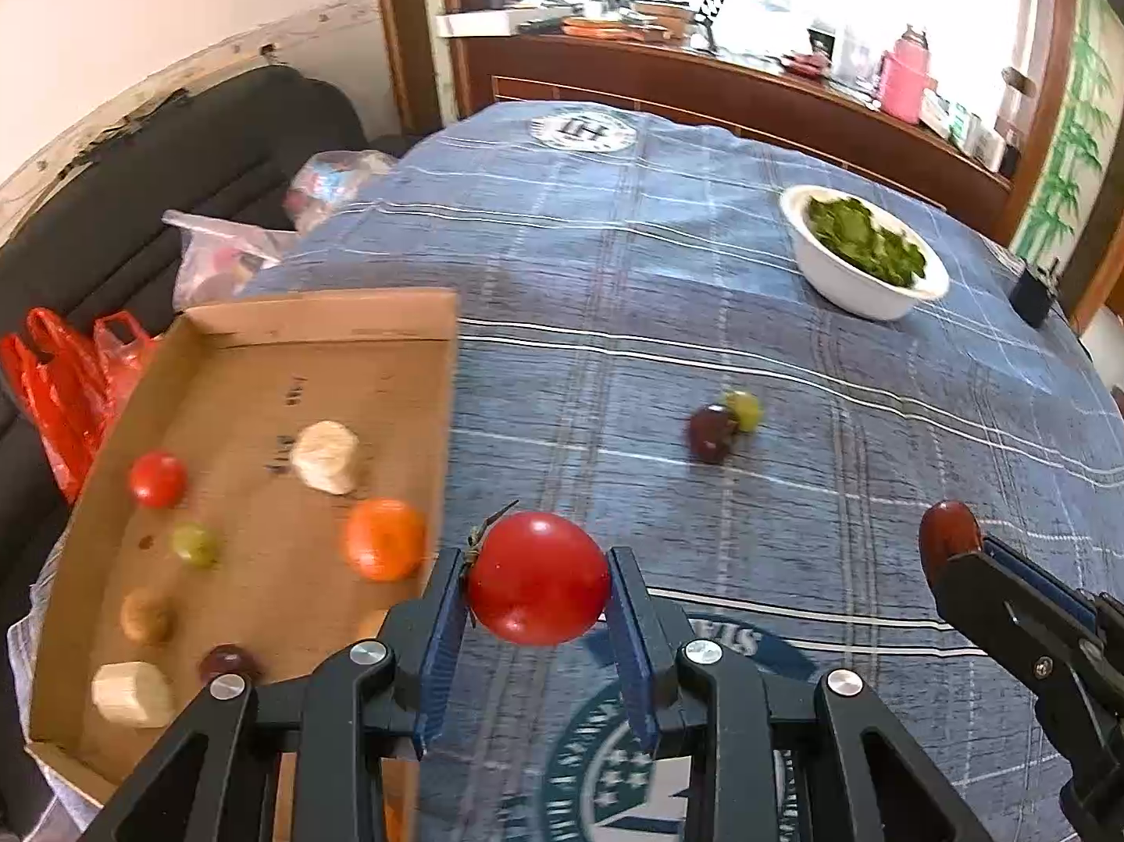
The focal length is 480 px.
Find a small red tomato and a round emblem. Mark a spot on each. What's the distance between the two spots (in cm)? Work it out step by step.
Small red tomato: at (538, 581), depth: about 10.3 cm
Round emblem: at (594, 131), depth: about 49.3 cm
Offset across the image: about 40.5 cm
Depth offset = 49.3 - 10.3 = 39.0 cm
Distance = sqrt(offset across the image^2 + depth offset^2) = sqrt(40.5^2 + 39.0^2) = 56.2 cm
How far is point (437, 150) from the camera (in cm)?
46.9
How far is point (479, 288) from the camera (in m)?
0.313
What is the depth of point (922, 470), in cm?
22.4
